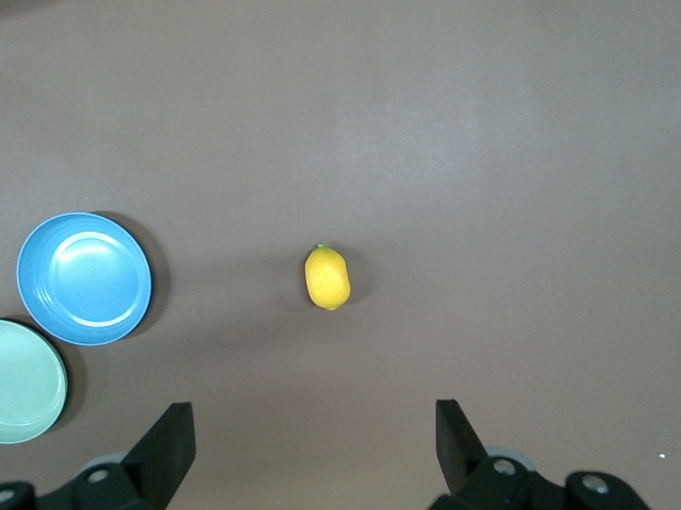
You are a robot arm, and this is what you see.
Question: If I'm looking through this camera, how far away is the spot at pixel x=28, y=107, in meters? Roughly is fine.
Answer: Maybe 0.59 meters.

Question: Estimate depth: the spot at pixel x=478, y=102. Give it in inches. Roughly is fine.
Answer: The camera is 22 inches from the spot at pixel x=478, y=102.

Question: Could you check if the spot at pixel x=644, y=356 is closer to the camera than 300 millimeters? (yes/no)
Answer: no

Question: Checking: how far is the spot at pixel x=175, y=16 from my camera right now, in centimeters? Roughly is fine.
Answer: The depth is 56 centimeters.

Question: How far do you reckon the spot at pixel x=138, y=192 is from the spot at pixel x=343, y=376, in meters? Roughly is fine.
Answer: Looks like 0.41 meters.

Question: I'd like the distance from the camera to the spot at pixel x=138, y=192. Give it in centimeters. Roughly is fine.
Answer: Roughly 60 centimeters.

